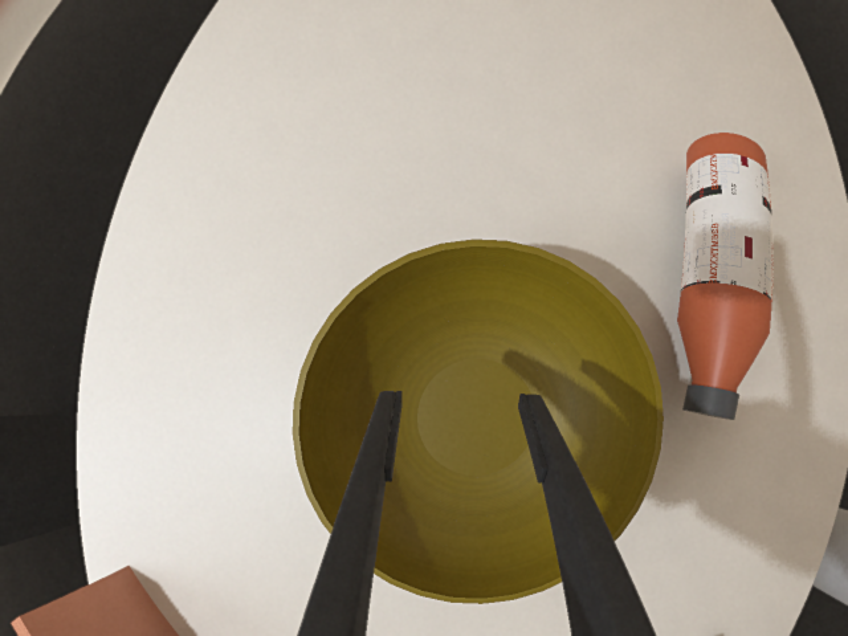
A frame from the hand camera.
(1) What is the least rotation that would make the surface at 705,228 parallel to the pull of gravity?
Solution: 23 deg
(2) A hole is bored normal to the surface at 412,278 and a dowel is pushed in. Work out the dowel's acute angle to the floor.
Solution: 20 deg
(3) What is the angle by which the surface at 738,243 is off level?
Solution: 26 deg
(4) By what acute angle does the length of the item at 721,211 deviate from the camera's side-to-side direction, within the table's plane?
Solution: 75 deg
